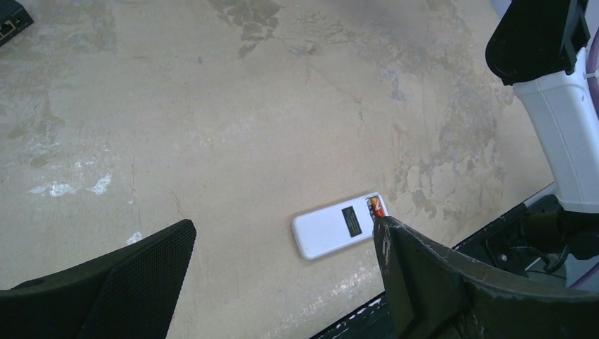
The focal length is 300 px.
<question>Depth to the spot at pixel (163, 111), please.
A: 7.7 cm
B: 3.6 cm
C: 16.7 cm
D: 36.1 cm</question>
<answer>D</answer>
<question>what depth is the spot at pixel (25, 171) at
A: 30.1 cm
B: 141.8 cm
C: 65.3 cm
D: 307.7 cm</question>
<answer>A</answer>
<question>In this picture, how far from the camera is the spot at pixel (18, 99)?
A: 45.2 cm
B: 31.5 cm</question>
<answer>B</answer>
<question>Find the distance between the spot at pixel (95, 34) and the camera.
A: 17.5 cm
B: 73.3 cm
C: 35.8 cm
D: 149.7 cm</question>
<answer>C</answer>
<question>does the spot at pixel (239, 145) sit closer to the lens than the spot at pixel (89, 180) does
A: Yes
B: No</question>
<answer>B</answer>
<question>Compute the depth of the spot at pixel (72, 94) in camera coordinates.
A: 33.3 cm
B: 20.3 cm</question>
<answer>A</answer>
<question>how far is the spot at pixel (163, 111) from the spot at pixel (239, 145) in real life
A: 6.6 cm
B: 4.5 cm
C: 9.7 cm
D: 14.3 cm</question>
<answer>C</answer>
